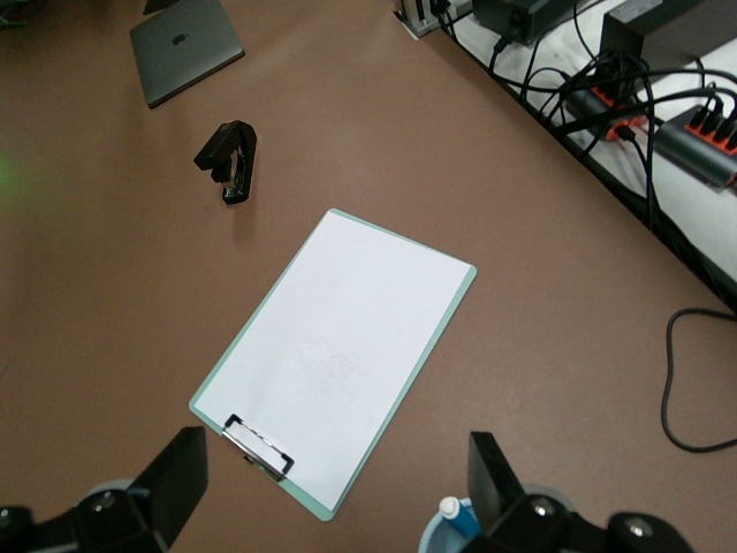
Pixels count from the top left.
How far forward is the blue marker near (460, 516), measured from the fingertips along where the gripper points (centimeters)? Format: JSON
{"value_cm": 12.7}
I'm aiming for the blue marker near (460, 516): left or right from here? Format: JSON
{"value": "right"}
